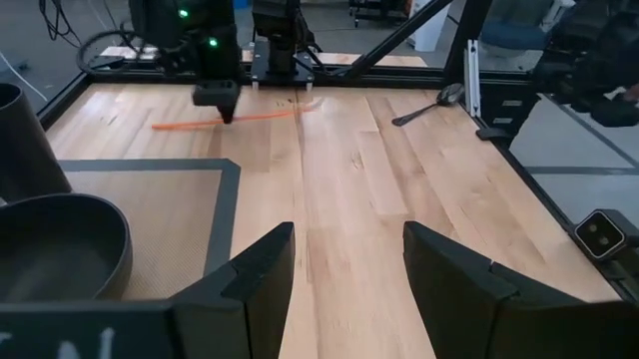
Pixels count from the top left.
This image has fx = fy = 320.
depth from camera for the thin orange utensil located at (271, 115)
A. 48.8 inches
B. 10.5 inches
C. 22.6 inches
C.
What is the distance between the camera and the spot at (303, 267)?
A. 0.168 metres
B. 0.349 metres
B.
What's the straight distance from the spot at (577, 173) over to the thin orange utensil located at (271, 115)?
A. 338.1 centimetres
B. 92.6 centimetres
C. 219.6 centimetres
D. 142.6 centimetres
C.
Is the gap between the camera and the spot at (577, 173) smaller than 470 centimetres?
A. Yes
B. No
A.
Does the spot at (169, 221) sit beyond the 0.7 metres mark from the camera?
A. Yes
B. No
B.
